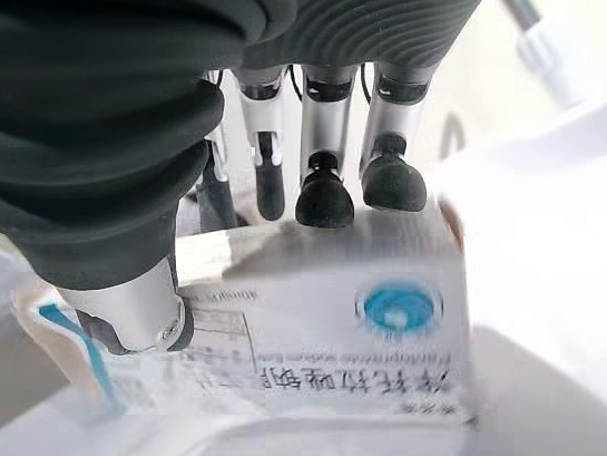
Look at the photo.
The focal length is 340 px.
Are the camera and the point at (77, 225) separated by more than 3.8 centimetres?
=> Yes
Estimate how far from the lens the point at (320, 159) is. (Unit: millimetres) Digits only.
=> 134
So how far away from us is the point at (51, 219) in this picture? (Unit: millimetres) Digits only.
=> 48
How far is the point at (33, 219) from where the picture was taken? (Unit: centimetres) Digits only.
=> 4.7
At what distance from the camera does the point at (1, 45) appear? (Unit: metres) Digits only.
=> 0.035
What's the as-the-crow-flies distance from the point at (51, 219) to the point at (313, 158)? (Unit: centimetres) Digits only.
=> 9.9
